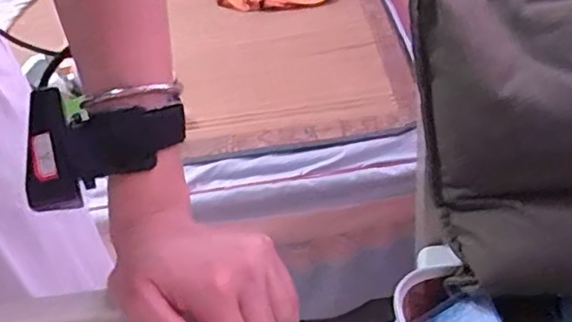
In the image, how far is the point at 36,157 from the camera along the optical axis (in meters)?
0.346

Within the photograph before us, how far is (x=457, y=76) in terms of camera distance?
532mm

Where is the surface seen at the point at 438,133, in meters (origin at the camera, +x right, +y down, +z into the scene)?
(0.150, -0.026, 0.562)

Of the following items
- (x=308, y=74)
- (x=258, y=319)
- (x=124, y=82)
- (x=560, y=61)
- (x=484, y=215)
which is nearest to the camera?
(x=258, y=319)

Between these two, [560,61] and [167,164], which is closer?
[167,164]

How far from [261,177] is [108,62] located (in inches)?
20.82

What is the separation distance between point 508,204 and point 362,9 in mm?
741

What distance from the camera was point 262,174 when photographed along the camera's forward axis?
2.802ft

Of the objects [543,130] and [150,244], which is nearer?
[150,244]

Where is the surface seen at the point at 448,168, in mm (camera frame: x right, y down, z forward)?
(162, 8, 565)

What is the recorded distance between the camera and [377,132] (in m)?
0.847

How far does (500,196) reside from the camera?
534mm

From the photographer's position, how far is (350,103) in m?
0.937

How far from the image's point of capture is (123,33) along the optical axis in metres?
0.332

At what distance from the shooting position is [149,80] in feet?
1.117

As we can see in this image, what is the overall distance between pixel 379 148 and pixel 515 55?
1.070 feet

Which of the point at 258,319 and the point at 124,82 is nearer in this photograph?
the point at 258,319

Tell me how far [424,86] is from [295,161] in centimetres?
32.5

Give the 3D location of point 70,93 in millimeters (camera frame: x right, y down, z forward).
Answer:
(-306, -94, 874)

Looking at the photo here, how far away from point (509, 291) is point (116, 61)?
1.467 feet

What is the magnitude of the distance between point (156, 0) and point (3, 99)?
22.1 cm

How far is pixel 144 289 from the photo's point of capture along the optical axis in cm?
30.0

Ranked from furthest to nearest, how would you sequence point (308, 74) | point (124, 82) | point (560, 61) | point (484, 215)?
1. point (308, 74)
2. point (484, 215)
3. point (560, 61)
4. point (124, 82)
